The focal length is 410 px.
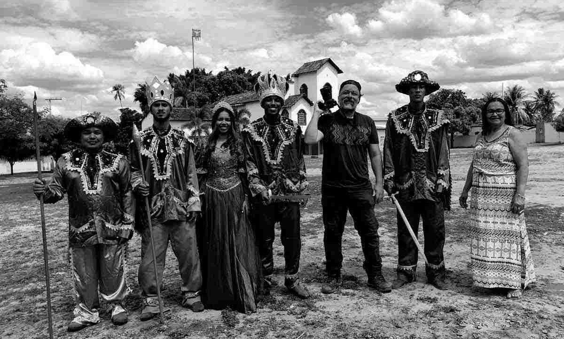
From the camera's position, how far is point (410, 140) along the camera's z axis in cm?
486

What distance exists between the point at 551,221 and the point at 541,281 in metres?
4.03

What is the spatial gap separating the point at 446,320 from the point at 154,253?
2.98 meters

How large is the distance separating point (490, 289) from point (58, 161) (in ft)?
16.1

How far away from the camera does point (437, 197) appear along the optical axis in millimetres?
4773

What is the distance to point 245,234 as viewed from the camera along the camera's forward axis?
4.44 meters

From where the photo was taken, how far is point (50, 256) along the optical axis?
7223mm

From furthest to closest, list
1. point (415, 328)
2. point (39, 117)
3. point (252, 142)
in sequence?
point (39, 117) → point (252, 142) → point (415, 328)

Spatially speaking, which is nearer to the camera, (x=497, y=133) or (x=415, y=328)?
(x=415, y=328)

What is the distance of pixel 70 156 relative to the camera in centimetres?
401

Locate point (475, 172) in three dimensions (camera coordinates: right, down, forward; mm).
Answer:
(2295, 31, 4836)

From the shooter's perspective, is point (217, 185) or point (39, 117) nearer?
point (217, 185)

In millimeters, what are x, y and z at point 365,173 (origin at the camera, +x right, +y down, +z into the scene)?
(977, 52, 4758)

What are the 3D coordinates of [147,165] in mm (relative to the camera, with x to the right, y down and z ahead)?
(-1404, -37, 4273)

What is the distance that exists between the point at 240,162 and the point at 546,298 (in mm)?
3621

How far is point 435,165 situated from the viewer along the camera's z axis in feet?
15.8

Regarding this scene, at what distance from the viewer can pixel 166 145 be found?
4324 mm

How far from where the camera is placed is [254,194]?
4426 millimetres

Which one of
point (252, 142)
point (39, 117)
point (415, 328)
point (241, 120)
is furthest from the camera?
point (39, 117)

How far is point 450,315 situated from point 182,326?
105 inches

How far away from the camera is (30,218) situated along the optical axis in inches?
470

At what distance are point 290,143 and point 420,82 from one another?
171cm
